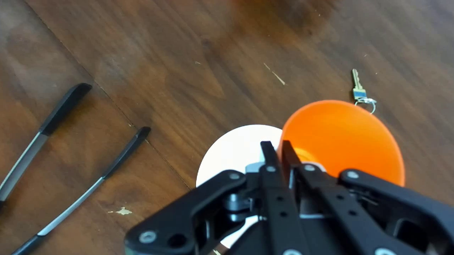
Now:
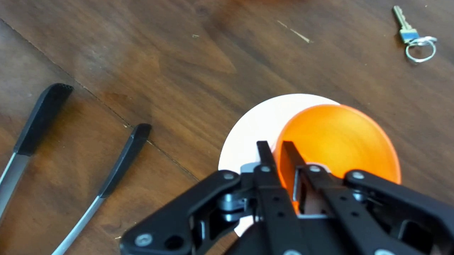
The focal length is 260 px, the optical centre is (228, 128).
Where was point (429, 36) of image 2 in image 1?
[372, 99]
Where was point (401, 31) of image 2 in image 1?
[354, 89]
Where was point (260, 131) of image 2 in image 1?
[234, 148]
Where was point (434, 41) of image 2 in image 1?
[374, 102]
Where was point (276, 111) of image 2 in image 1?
[249, 135]
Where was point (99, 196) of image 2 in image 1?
[102, 177]
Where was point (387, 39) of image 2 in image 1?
[343, 93]
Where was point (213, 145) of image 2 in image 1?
[197, 152]
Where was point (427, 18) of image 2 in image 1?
[375, 83]
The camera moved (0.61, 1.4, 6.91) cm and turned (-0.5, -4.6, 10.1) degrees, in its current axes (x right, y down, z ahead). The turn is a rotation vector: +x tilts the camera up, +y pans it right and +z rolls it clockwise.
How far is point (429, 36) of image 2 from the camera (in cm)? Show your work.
In image 1: (372, 99)
Lens distortion: small
Corrected for the turn = (372, 99) rotated by (0.5, 4.6, -10.1) degrees = (393, 67)
Parallax in x = 393 − 429 = -36 px
Pixels from centre = 393 − 228 = 165 px
Depth = (focal length × move right − pixels from centre × move ahead) / parallax = (260 × 0.61 − 165 × 6.91) / (-36) = (158.6 − 1140.15) / (-36) = -981.55 / (-36) = 27.3 cm
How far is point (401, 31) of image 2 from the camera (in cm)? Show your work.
In image 1: (354, 89)
Lens distortion: small
Corrected for the turn = (354, 89) rotated by (0.5, 4.6, -10.1) degrees = (371, 61)
Parallax in x = 371 − 401 = -30 px
Pixels from centre = 371 − 228 = 143 px
Depth = (focal length × move right − pixels from centre × move ahead) / parallax = (260 × 0.61 − 143 × 6.91) / (-30) = (158.6 − 988.13) / (-30) = -829.53 / (-30) = 27.7 cm
